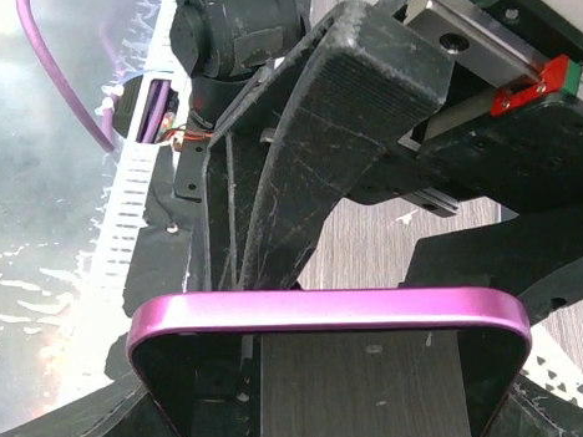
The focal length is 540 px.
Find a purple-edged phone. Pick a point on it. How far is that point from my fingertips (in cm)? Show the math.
Where the fingertips would meet: at (333, 359), depth ≈ 14.9 cm
Purple-edged phone: at (328, 390), depth ≈ 10.2 cm
Forward = object depth - fingertip depth = 10.2 - 14.9 = -4.7 cm
Right of the fingertips ≈ 0.0 cm
Down from the fingertips ≈ 0.1 cm
Total distance = √(forward² + right² + down²) = √((-4.7)² + 0.0² + 0.1²) = 4.7 cm
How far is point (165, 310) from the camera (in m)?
0.086
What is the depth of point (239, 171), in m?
0.154
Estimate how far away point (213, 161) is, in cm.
17.2
